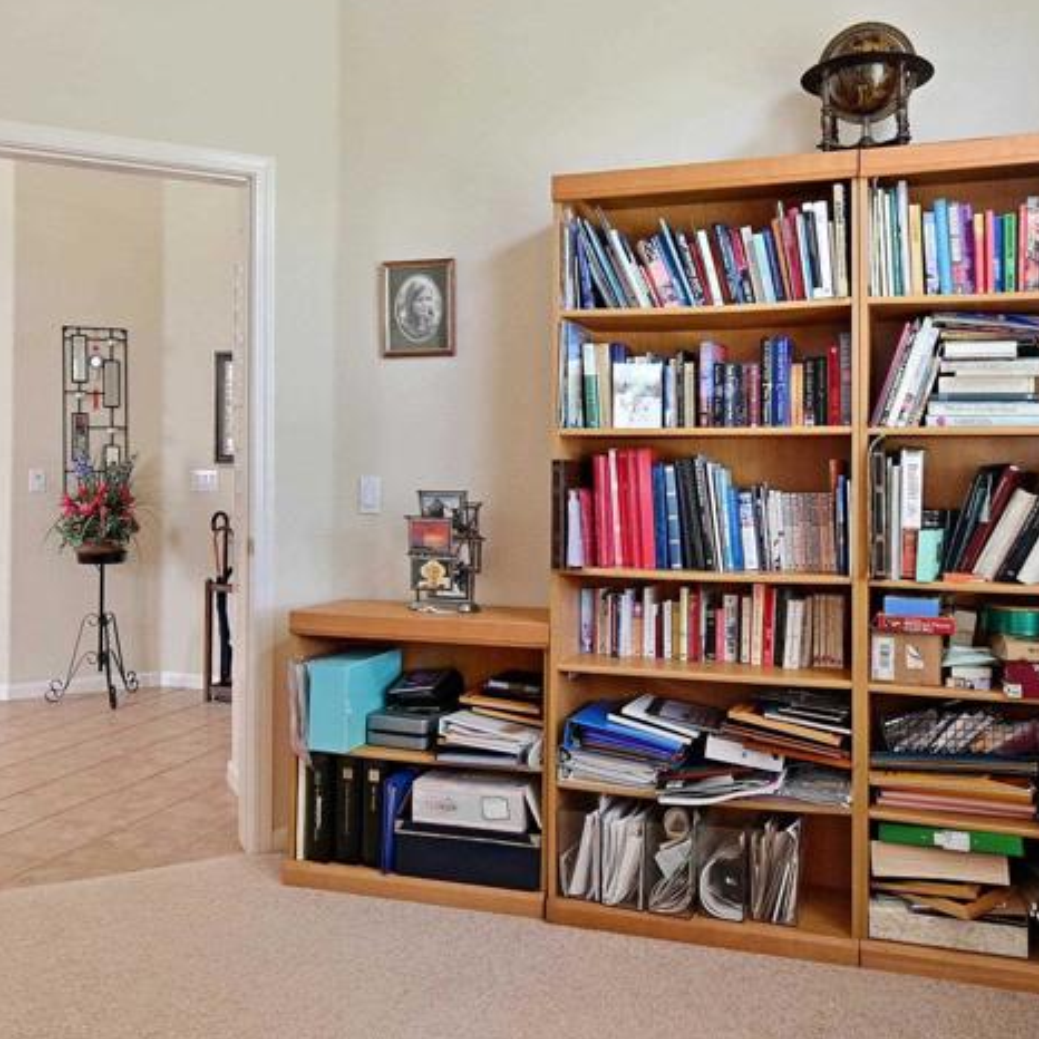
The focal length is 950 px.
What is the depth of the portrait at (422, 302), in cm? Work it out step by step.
Opposite edges: (417, 259), (417, 358)
Real size ~ 29.8 cm
Apparent size = 358 - 259 = 99 px
Depth = focal length * real size / apparent size = 950 * 29.8 / 99 = 286.0 cm
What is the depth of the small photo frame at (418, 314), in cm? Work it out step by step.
Opposite edges: (417, 259), (417, 358)
Real size ~ 29.8 cm
Apparent size = 358 - 259 = 99 px
Depth = focal length * real size / apparent size = 950 * 29.8 / 99 = 286.0 cm
